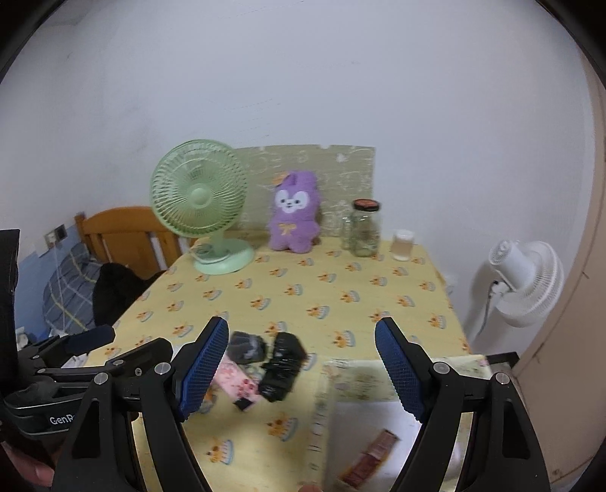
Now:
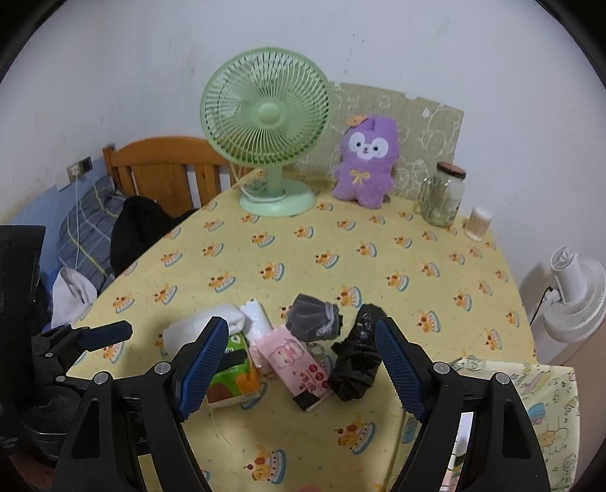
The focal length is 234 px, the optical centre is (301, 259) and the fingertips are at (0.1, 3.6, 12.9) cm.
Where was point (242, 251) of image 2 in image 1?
[196, 305]
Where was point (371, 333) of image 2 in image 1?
[284, 352]
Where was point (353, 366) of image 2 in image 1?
[274, 377]
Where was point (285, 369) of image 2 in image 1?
[226, 383]
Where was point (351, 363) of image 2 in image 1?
[271, 375]
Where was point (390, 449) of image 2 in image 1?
[311, 437]
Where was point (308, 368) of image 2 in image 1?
[243, 381]
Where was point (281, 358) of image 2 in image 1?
[223, 376]
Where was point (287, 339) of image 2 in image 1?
[227, 363]
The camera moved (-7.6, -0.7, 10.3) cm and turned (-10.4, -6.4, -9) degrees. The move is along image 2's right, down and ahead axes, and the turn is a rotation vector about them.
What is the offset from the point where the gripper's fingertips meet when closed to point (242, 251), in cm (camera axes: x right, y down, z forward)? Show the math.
Same point in image 1: (196, 305)
Lens distortion: too large to triangulate
Estimated depth ≈ 37.3 cm
Right of the camera ≈ -9.6 cm
Down from the camera ≈ -1.2 cm
From the fingertips = (right, down, depth) - fingertips = (-9.6, -1.2, 37.3) - (0.1, 3.6, 12.9) = (-9.7, -4.8, 24.4) cm
Is that point where the fingertips would close? no
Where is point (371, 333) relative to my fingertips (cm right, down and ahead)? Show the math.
Same point in image 1: (284, 352)
Lens distortion: too large to triangulate
Estimated depth ≈ 22.5 cm
Right of the camera ≈ 7.2 cm
Down from the camera ≈ 7.6 cm
From the fingertips = (right, down, depth) - fingertips = (7.2, 7.6, 22.5) - (0.1, 3.6, 12.9) = (7.1, 4.0, 9.6) cm
Is that point where the fingertips would close? no
